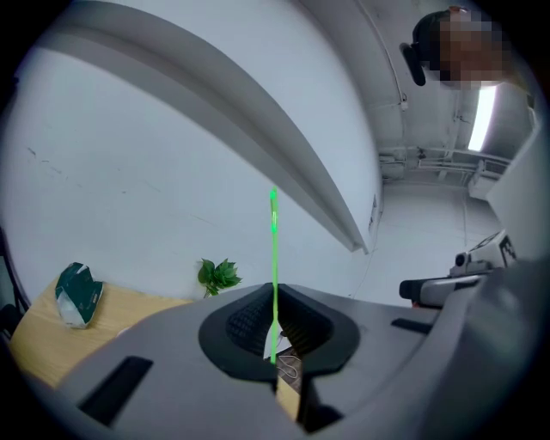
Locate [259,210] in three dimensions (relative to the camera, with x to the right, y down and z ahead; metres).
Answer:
(-0.068, -0.041, 0.572)

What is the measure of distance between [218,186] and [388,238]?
110.94 inches

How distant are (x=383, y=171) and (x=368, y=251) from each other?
67.07 inches

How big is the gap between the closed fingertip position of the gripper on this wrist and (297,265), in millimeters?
782

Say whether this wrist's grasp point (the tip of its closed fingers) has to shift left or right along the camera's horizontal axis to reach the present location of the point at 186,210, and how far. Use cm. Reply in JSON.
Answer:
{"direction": "left", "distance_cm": 30.0}

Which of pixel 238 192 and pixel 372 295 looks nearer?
pixel 238 192

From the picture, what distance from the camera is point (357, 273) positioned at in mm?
2003

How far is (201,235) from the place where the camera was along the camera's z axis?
426 mm

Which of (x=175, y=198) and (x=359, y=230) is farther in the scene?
(x=359, y=230)

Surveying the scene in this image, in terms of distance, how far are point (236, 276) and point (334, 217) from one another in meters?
0.949

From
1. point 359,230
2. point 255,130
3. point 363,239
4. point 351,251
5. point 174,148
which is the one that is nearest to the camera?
point 174,148

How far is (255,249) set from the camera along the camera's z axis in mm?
592

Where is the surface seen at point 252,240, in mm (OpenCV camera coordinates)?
(-100, 91, 573)

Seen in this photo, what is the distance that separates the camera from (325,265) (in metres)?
1.135

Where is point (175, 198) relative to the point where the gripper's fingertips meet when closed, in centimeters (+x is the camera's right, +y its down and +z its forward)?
(-32.3, -12.4, 24.4)

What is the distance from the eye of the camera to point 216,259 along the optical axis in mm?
476

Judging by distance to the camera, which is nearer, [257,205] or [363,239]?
[257,205]

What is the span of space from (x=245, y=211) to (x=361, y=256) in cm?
228.6

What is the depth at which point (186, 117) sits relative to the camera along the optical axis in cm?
31.4

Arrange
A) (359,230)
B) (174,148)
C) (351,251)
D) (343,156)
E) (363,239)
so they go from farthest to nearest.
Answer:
(351,251)
(363,239)
(359,230)
(343,156)
(174,148)

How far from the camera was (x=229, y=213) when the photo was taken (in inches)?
19.02

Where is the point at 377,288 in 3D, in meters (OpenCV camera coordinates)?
(1.758, 1.166, 1.716)

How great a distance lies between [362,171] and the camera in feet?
3.490

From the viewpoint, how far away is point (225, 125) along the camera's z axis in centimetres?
40.8

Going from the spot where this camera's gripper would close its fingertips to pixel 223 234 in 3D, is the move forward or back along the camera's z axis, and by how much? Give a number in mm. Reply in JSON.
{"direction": "forward", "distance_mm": 372}

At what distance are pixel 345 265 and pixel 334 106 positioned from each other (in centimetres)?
176.6

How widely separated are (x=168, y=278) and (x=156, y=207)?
245 mm
